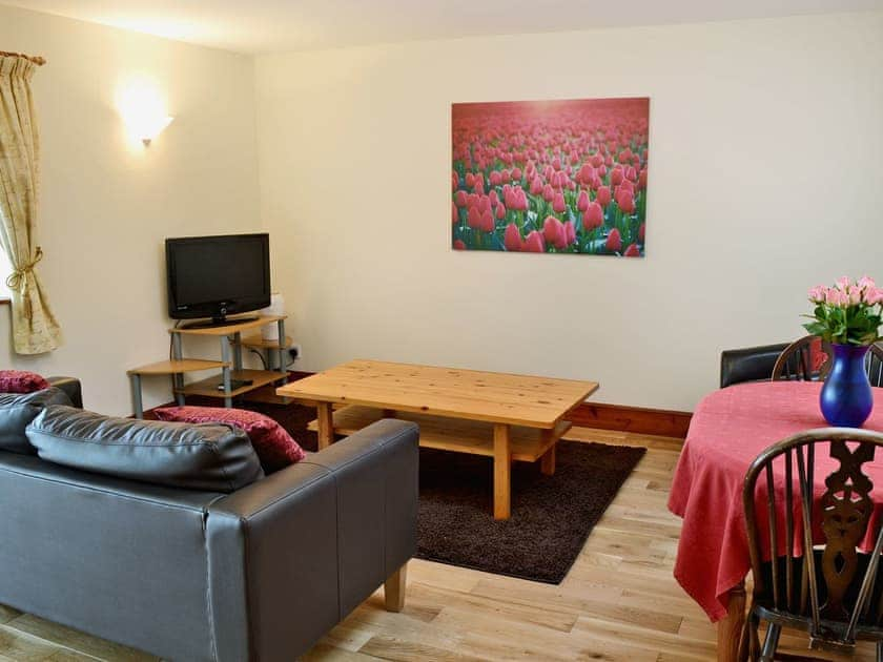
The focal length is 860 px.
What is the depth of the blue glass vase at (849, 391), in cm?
251.2
